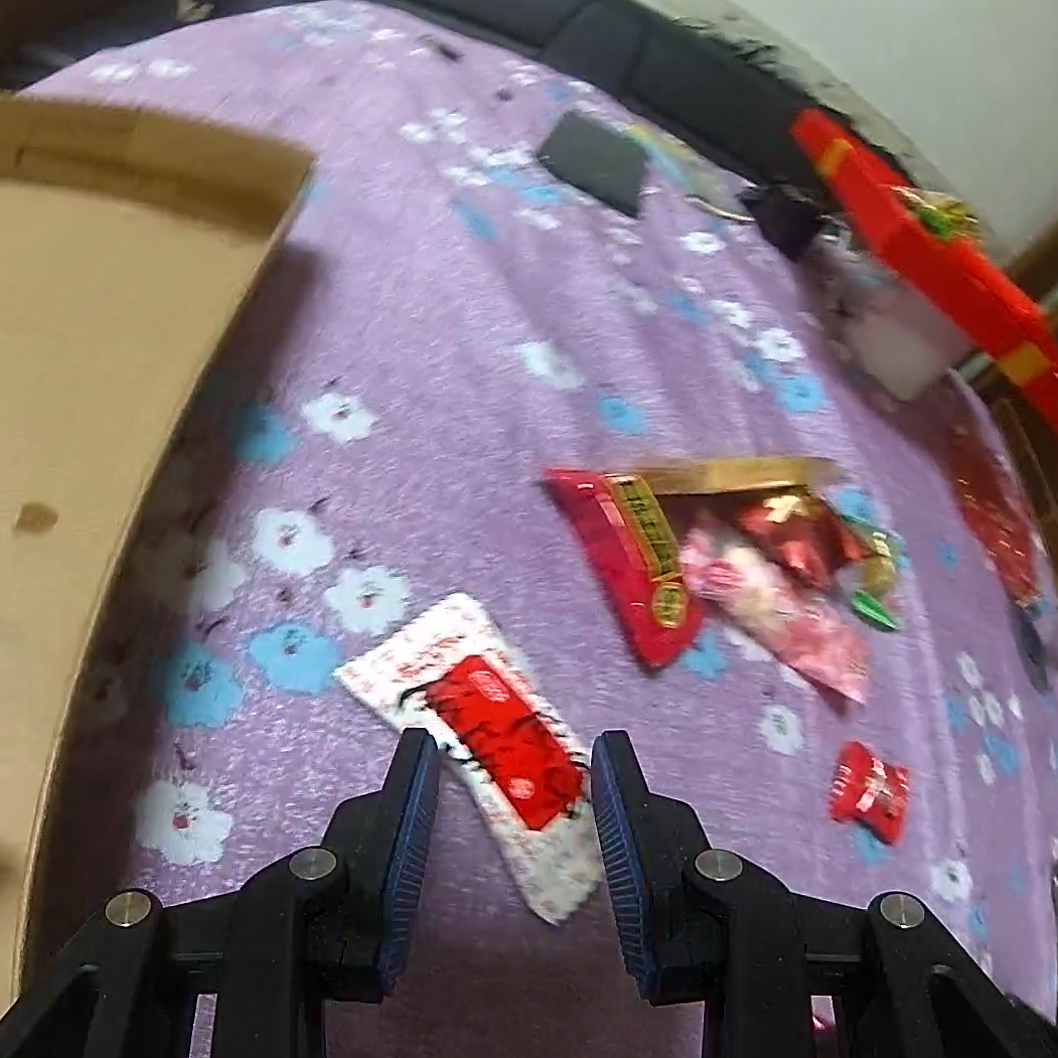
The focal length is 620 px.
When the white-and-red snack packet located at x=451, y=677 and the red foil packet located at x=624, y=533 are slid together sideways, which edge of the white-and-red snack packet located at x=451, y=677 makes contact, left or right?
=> Right.
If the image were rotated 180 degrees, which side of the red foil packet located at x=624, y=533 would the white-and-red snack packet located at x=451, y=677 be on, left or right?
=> Right.
